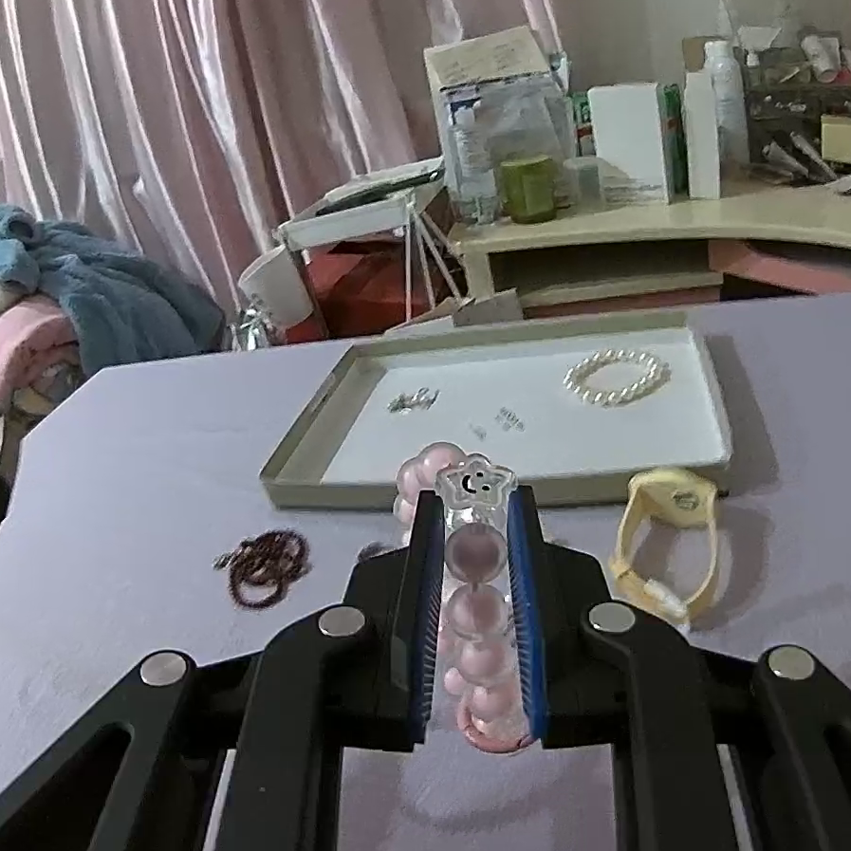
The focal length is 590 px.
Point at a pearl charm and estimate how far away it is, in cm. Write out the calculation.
Pixel: (654, 379)
Opposite edges: (564, 378), (669, 378)
Apparent size = 669 - 564 = 105 px
Physical size ≈ 7.9 cm
Distance = focal length × physical size / apparent size = 590 × 7.9 / 105 = 44.4 cm
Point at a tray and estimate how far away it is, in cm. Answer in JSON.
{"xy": [506, 405], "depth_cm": 43.4}
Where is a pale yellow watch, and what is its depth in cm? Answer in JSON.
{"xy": [669, 495], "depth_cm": 28.5}
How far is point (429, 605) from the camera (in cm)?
7.9
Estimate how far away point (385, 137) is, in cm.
110.1
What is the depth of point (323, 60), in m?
1.073
